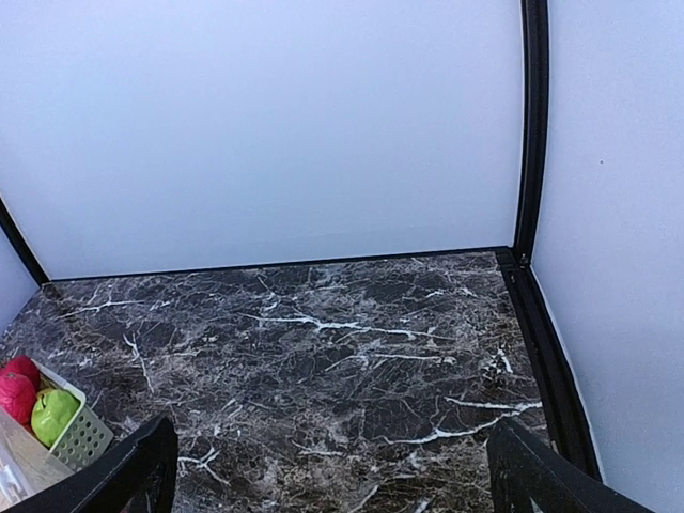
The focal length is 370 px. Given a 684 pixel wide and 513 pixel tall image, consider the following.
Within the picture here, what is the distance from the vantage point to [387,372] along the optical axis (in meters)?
0.437

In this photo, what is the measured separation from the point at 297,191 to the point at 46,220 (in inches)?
25.77

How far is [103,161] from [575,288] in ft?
2.691

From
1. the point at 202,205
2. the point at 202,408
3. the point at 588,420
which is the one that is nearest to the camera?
the point at 588,420

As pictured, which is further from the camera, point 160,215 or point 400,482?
point 160,215

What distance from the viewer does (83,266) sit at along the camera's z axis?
774 mm

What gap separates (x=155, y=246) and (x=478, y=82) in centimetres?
67.0

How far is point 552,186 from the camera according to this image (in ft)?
1.522

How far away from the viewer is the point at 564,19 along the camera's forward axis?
319 millimetres

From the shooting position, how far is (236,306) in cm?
58.7

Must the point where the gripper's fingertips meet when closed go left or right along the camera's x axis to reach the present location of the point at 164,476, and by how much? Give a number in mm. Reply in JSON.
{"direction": "left", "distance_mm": 48}

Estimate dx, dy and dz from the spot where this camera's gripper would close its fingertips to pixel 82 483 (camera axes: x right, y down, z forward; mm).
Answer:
(-54, -4, -38)

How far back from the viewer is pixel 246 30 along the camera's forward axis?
0.451 metres

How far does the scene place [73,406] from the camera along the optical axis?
35.2cm

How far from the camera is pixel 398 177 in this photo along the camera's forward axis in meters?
0.563

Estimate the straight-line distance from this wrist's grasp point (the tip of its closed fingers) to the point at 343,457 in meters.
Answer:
0.308

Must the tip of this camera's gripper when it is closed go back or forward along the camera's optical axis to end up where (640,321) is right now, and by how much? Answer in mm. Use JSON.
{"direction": "forward", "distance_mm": 162}

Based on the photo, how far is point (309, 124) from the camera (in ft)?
1.737

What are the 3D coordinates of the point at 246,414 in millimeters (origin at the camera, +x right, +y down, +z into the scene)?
(-106, 194, 418)

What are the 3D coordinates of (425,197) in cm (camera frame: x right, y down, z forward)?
(15.2, -9.8, 57.7)

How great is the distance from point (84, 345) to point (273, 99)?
0.553m

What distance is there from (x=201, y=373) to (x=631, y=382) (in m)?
0.531

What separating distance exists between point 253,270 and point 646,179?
1.985 ft

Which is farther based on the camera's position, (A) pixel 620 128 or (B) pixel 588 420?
(B) pixel 588 420

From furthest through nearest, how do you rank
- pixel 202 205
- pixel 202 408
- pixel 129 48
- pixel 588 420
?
pixel 202 205, pixel 129 48, pixel 202 408, pixel 588 420

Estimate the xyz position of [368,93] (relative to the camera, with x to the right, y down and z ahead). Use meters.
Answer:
(0.052, -0.236, 0.491)

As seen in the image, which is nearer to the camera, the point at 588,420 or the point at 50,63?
the point at 588,420
